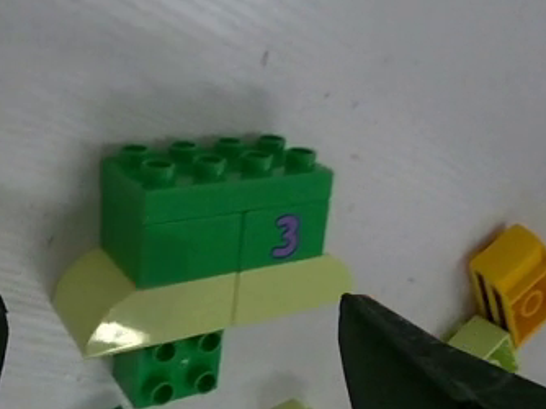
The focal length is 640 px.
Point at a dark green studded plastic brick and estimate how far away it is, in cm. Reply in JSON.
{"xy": [161, 375], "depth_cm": 20.8}
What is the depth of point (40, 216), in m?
0.19
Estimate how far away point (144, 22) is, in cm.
18.0
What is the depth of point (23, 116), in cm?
17.4
